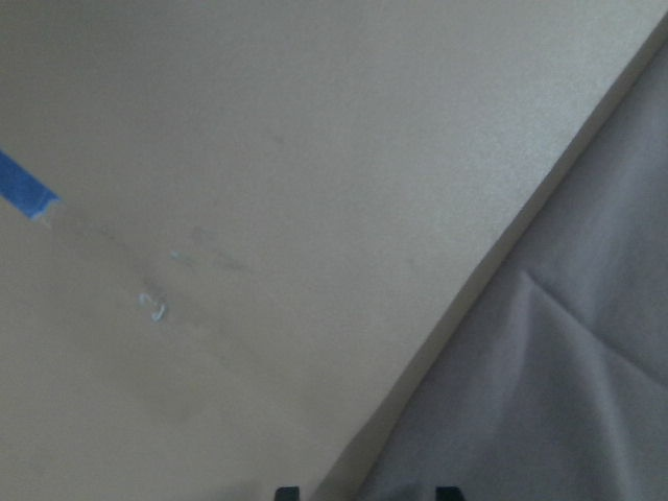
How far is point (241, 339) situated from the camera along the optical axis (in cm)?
16.3

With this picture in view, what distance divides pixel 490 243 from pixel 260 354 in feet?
0.31

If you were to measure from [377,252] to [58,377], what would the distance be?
11.1 centimetres

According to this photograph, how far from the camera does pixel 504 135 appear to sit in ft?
0.61

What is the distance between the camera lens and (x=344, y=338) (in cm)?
17.1

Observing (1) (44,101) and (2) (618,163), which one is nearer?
(1) (44,101)

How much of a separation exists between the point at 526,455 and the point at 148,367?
0.14m

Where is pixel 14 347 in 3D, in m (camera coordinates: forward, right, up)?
(0.147, -0.098, -0.029)

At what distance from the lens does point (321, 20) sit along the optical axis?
0.556 ft

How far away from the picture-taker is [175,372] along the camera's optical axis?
6.23 inches

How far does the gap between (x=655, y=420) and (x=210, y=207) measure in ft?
0.65

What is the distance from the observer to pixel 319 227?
0.17 meters

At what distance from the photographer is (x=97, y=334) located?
0.501 ft

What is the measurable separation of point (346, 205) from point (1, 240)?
109 mm

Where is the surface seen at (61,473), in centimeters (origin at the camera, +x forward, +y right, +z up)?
(15.0, -8.5, -6.8)

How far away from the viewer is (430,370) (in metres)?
0.18

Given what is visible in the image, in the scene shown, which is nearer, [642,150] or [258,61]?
[258,61]

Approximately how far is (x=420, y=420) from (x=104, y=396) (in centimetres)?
10.7

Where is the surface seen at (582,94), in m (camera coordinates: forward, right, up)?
(0.194, 0.100, 0.064)

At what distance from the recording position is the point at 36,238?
149 mm
